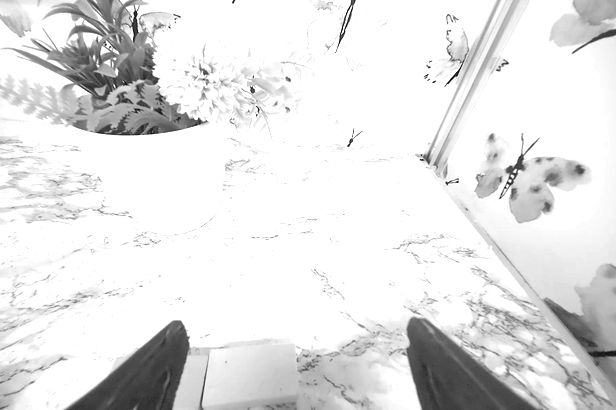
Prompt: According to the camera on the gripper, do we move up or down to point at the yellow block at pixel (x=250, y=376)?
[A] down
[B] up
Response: [A]

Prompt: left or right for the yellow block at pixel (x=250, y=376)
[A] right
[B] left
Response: [B]

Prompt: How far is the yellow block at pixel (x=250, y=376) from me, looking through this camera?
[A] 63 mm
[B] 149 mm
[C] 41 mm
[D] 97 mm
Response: [B]

